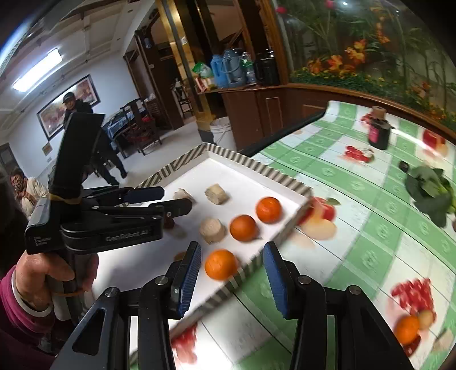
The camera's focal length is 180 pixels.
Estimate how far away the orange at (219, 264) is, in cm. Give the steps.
Real size ≈ 3.3 cm
Edges: (206, 274), (234, 255)
Size in the image = √((234 − 206)² + (274 − 255)²) = 34 px
Depth = focal length × real size / size in the image = 180 × 3.3 / 34 = 17.5 cm
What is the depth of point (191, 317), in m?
0.13
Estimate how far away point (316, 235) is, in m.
0.19
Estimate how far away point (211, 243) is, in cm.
21.1
